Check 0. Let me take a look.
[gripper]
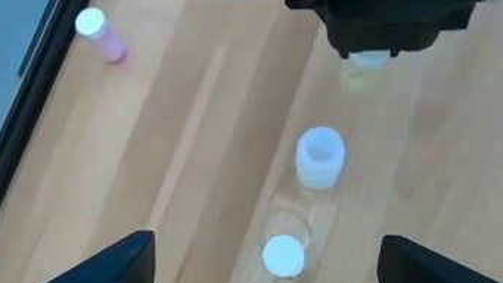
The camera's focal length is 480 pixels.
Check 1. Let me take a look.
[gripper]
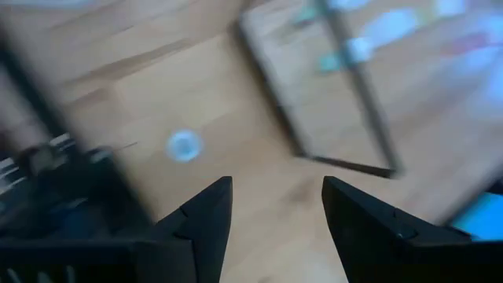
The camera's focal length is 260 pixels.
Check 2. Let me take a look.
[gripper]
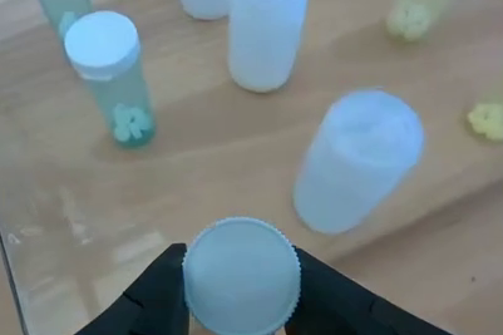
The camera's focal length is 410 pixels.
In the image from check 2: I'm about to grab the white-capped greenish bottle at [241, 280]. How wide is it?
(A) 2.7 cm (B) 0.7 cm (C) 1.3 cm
A
